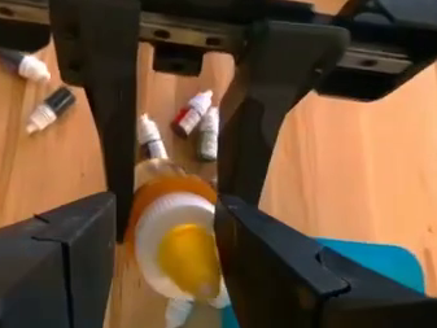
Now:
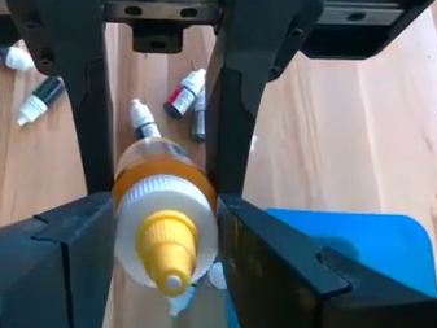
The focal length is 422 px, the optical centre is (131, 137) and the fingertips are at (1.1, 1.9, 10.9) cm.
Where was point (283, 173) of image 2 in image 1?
[283, 199]
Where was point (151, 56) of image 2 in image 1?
[160, 75]
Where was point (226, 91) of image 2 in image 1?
[246, 119]
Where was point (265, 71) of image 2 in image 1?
[285, 105]
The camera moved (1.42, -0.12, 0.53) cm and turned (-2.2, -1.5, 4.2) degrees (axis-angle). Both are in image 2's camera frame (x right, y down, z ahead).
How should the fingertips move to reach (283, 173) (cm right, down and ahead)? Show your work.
In image 1: (283, 199)
Lens distortion: small
With the camera's turn undone = (283, 199) rotated by (2.2, 1.5, -4.2) degrees = (298, 171)
Shift in x = 298 - 283 = 15 px
Pixels from centre = 298 - 131 = 167 px
Depth = (focal length × move right - pixels from centre × move ahead) / shift = (422 × 1.42 - 167 × 0.53) / 15 = (599.24 - 88.51) / 15 = 510.73 / 15 = 34.0 cm
Right of the camera = (x - centre x) × depth / focal length = (283 - 131) × 34.0 / 422 = 12.2 cm
Down from the camera = (y - centre y) × depth / focal length = (173 - 137) × 34.0 / 422 = 2.9 cm
Offset = (right, down, depth) - fingertips = (12.2, 2.9, 34.0) - (1.1, 1.9, 10.9) = (11.1, 1.0, 23.1) cm
Would the fingertips close on that exact spot? no
